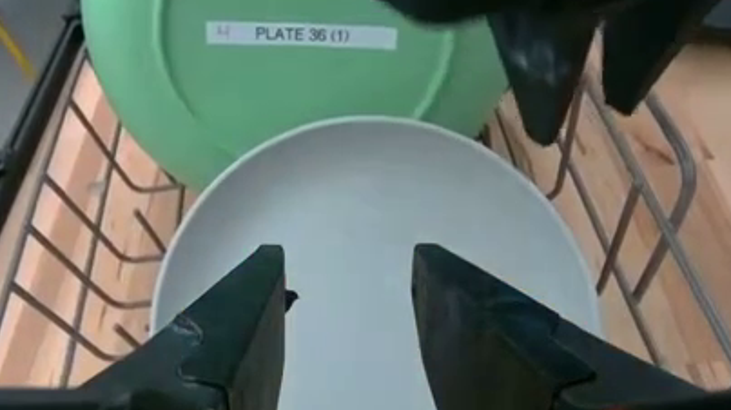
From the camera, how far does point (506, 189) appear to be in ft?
0.89

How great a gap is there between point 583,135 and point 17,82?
2196mm

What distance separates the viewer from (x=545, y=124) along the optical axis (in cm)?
21.5

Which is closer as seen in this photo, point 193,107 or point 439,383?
point 439,383

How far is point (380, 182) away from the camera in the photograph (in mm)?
292

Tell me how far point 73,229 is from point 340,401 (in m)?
0.29

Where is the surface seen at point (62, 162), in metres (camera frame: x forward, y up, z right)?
(0.502, 0.038, -0.274)

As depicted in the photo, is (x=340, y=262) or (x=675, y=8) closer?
(x=675, y=8)

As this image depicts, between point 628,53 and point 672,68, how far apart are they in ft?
0.82

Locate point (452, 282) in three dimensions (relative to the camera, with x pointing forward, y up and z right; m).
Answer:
(0.090, -0.011, 0.013)

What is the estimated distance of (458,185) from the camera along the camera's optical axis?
283 mm

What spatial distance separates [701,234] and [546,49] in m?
0.22

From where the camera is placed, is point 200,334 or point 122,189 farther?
point 122,189

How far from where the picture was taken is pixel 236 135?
29.5 cm

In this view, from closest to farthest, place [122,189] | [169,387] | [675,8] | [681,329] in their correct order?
[169,387]
[675,8]
[681,329]
[122,189]

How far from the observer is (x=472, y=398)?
0.273 feet

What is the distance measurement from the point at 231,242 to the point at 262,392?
210mm

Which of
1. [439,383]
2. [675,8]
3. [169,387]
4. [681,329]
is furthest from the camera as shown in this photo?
[681,329]

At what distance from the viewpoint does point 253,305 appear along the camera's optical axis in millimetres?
78

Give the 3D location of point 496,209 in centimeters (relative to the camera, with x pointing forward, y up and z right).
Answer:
(27.7, -0.2, 5.9)

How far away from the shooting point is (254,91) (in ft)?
0.92

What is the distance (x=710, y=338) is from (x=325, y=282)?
199 mm

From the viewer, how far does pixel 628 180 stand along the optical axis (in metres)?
0.39
